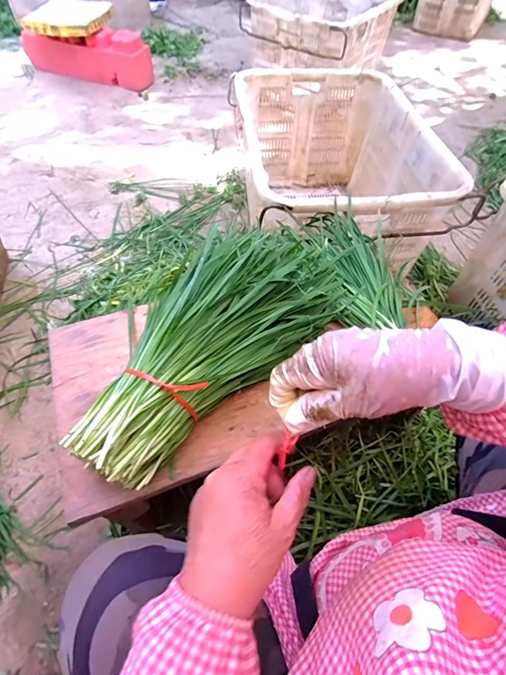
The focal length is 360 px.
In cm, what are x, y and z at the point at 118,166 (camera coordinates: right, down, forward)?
(-48.2, -61.2, 128.3)

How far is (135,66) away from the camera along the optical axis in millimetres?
1535

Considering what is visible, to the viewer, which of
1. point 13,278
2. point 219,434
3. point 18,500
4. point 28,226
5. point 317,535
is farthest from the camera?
point 28,226

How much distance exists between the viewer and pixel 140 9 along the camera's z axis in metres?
1.84

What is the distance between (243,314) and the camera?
0.49 metres

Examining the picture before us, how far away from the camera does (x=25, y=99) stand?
4.811ft

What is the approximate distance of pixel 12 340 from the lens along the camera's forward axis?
87.9 cm

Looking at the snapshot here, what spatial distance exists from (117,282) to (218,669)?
2.473 ft

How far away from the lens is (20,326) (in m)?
0.90

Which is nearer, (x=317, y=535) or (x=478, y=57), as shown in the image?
(x=317, y=535)

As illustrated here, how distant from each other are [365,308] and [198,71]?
1698 millimetres

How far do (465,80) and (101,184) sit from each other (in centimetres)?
173.5

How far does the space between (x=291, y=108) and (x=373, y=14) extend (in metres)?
0.64

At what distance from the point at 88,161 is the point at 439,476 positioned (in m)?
1.41

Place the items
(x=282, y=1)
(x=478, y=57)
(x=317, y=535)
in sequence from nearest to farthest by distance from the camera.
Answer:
(x=317, y=535), (x=282, y=1), (x=478, y=57)

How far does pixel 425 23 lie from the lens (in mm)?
1884

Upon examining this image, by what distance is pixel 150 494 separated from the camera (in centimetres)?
44.0

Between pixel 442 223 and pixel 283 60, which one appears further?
pixel 283 60

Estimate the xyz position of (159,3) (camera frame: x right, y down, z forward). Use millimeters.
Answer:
(-520, -1853, 1991)

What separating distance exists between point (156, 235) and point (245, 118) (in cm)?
40.4

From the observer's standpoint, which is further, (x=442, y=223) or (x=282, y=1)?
(x=282, y=1)

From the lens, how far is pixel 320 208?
69.8 cm

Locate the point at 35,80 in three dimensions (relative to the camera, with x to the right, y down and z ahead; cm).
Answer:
(-93.6, -110.6, 154.2)
